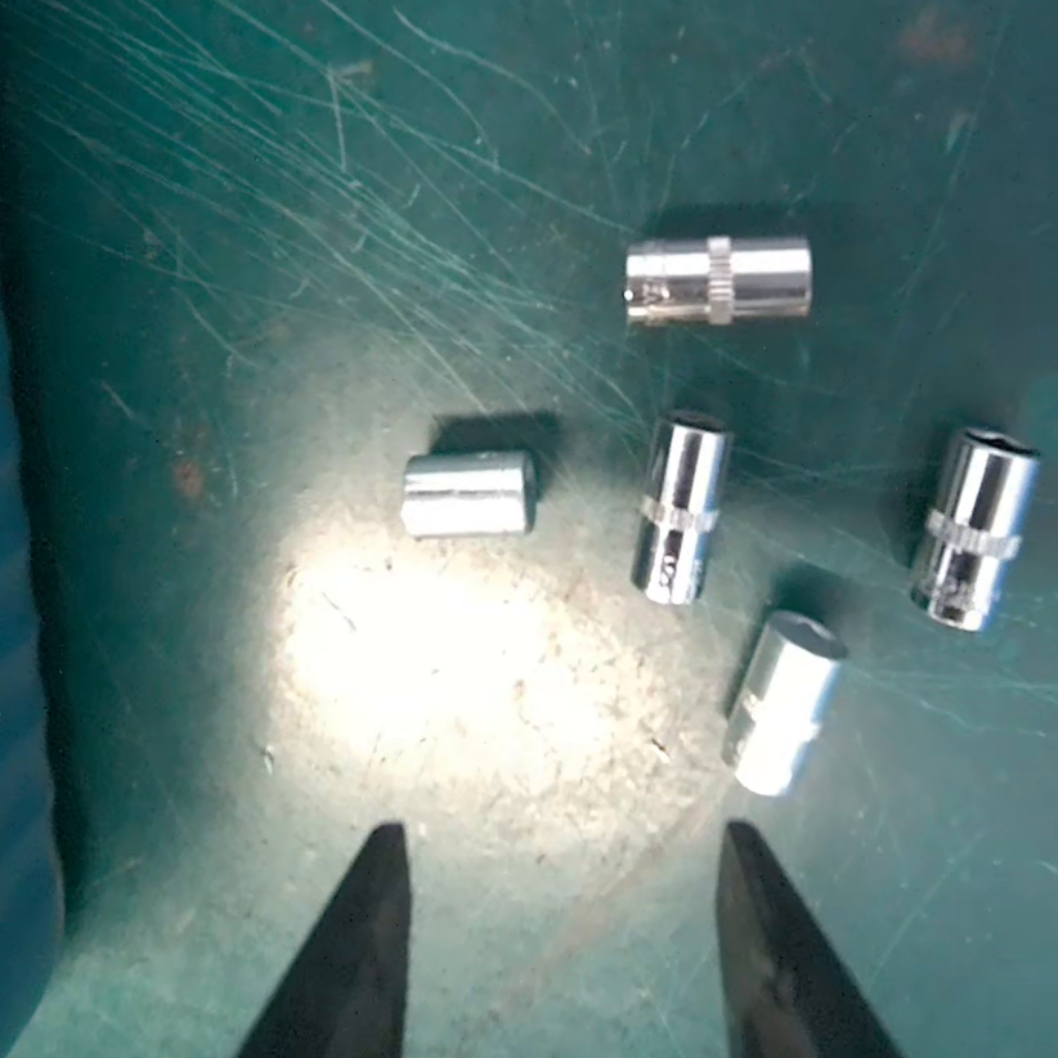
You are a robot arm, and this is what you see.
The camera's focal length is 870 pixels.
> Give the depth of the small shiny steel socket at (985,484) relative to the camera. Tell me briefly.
Close to 4.9 in.
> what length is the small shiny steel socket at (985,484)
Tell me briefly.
Roughly 1.1 in.
